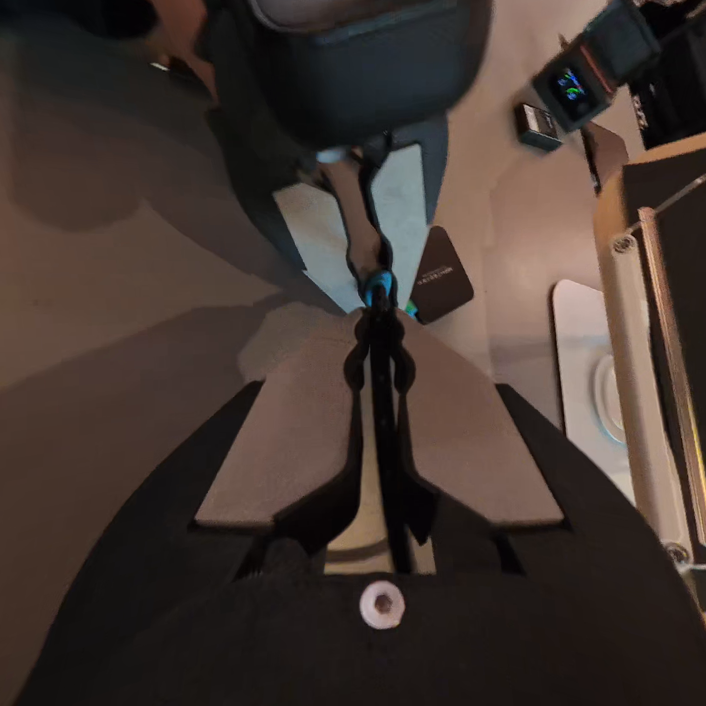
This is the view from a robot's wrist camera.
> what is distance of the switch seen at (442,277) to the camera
Somewhere near 26.4 centimetres.
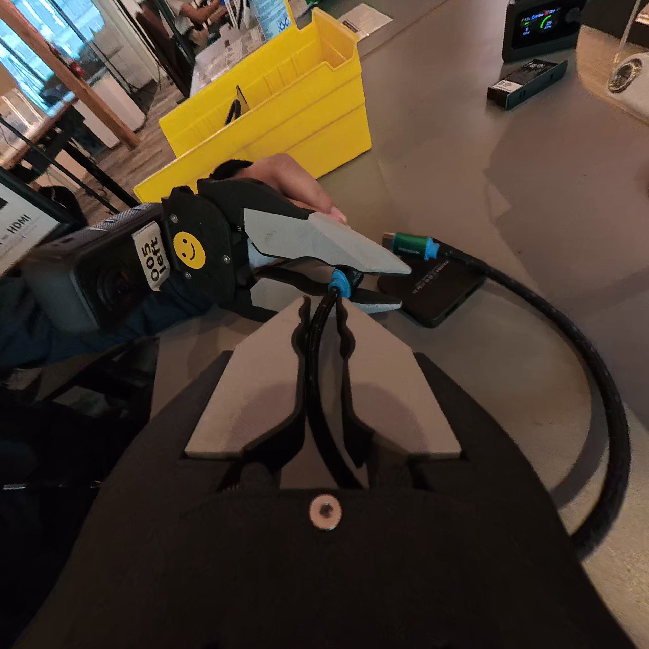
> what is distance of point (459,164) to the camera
Somewhere near 26.8 centimetres.
